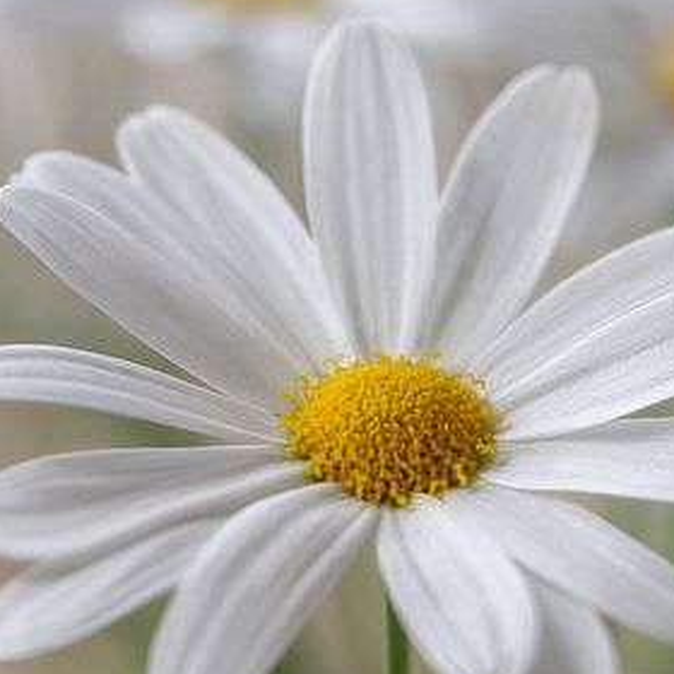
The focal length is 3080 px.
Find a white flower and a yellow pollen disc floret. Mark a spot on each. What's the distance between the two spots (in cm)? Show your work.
White flower: at (388, 398), depth ≈ 17.9 cm
Yellow pollen disc floret: at (388, 427), depth ≈ 17.7 cm
Offset in the image plane ≈ 0.2 cm
Depth offset = 17.9 - 17.7 = 0.2 cm
Straight-line distance = √(offset in the image plane² + depth offset²) = √(0.2² + 0.2²) = 0.3 cm
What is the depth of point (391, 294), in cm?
18.9
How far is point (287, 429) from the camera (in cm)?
17.9
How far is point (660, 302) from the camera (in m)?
0.17
